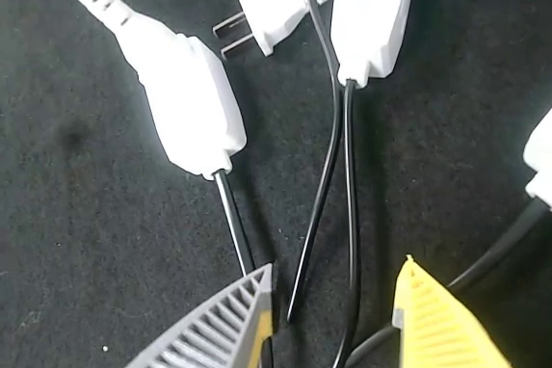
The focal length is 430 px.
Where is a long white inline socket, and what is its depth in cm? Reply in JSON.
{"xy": [188, 99], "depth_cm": 16.7}
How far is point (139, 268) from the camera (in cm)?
19.1
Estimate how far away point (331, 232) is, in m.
0.157
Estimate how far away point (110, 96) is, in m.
0.217
